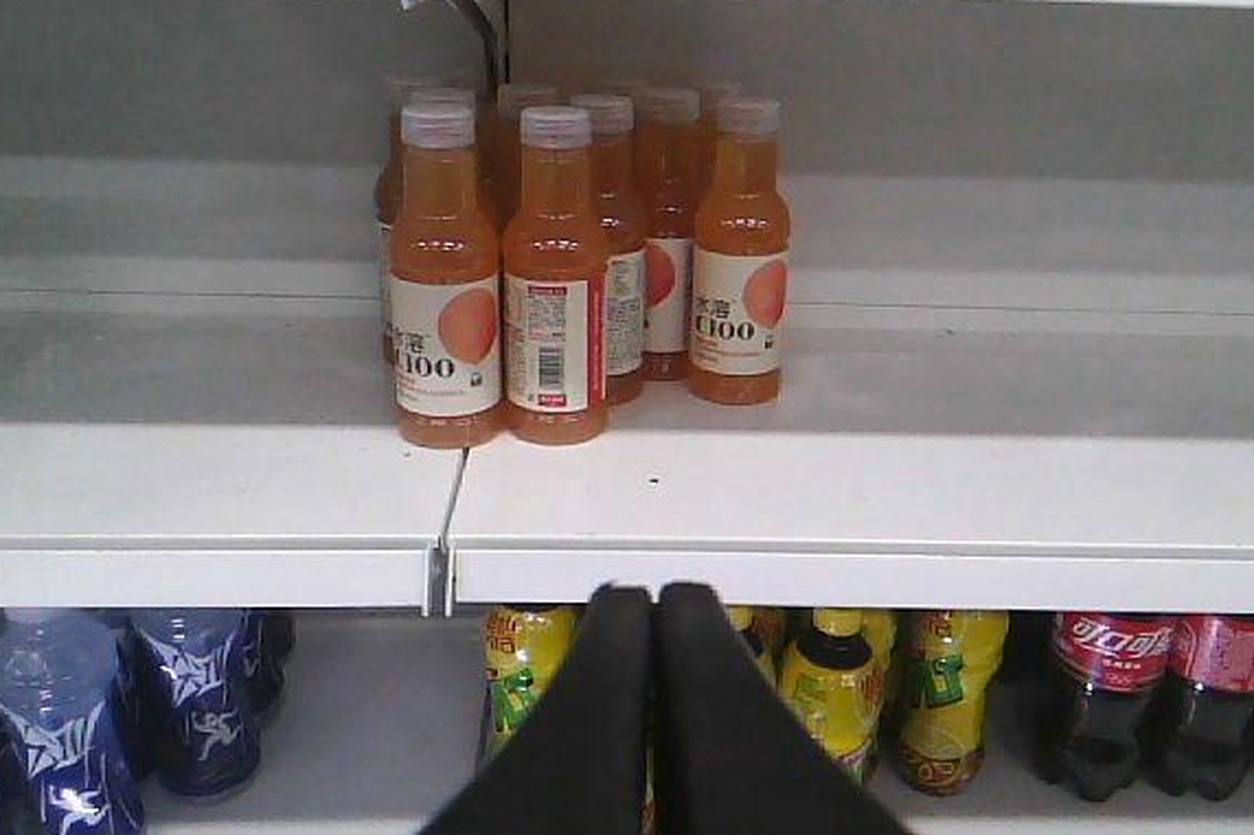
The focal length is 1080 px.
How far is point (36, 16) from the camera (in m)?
0.770
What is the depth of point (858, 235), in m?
0.860
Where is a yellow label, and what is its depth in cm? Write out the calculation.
Position in the image: (956, 645)
Edge pixels: (903, 695), (986, 704)
Span in pixels = sqrt((986 - 903)^2 + (704 - 695)^2) = 83 px
Physical span ≈ 5.8 cm
Depth = focal length * physical span / span in pixels = 1080 * 5.8 / 83 = 75.5 cm
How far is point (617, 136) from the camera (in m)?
0.661
